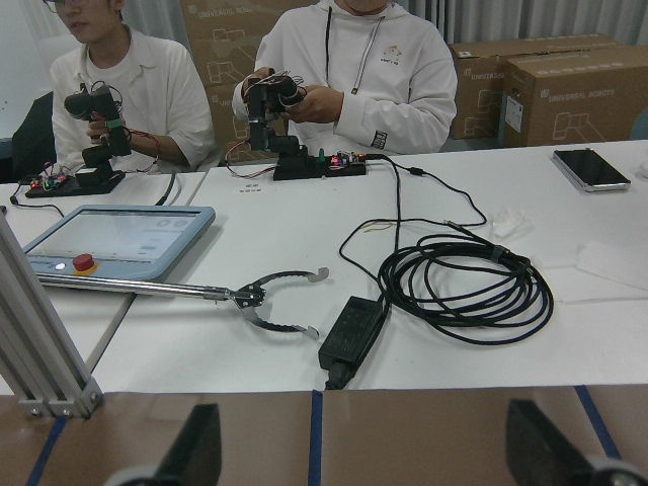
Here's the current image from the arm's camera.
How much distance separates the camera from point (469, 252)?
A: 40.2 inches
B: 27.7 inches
B
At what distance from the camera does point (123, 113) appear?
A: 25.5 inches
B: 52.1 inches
B
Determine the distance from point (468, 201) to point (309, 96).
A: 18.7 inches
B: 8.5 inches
A
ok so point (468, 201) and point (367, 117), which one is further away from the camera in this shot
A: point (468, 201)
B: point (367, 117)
B
